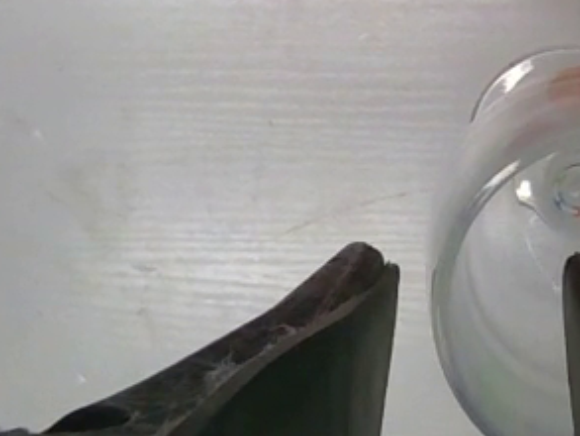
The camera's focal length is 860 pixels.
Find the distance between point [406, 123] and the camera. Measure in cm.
About 30.2 centimetres
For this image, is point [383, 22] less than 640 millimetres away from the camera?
Yes
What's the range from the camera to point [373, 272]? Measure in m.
About 0.126 metres
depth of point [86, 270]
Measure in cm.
About 34.6 centimetres
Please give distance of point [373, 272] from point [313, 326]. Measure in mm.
About 25 millimetres
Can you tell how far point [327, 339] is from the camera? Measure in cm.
About 10.0 centimetres
